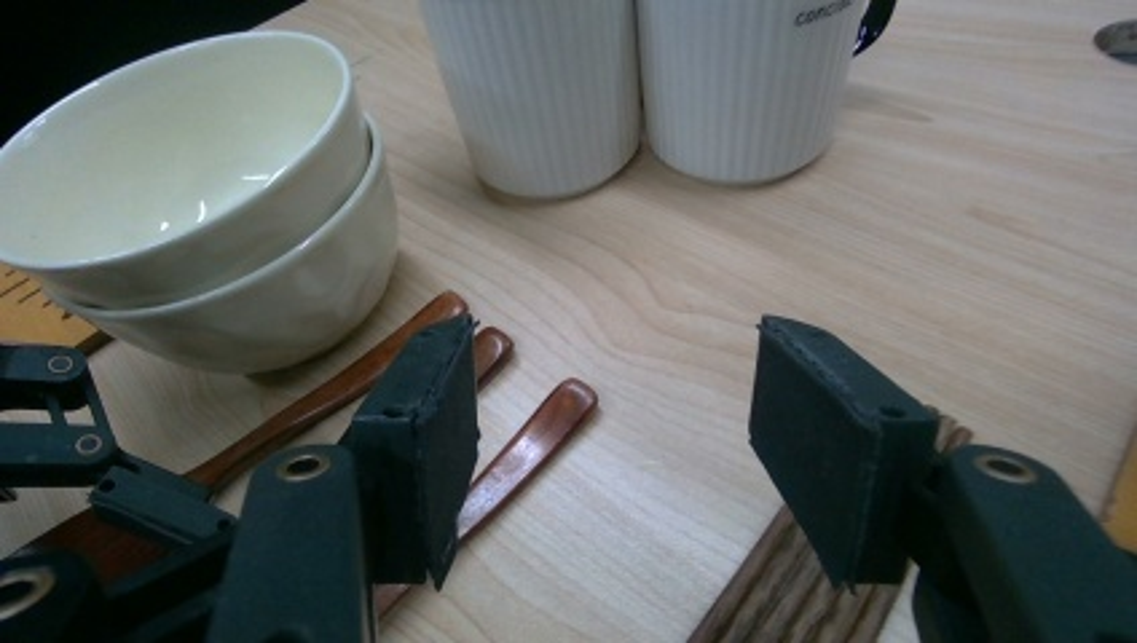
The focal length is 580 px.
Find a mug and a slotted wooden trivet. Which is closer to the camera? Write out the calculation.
Mug: at (534, 57), depth ≈ 21.3 cm
Slotted wooden trivet: at (36, 322), depth ≈ 26.5 cm
Comparison: 21.3 < 26.5
Closer: mug
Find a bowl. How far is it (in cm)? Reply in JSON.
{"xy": [250, 328], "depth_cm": 18.4}
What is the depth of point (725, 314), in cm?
21.4
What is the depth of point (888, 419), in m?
0.068
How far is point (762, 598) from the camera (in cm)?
14.9
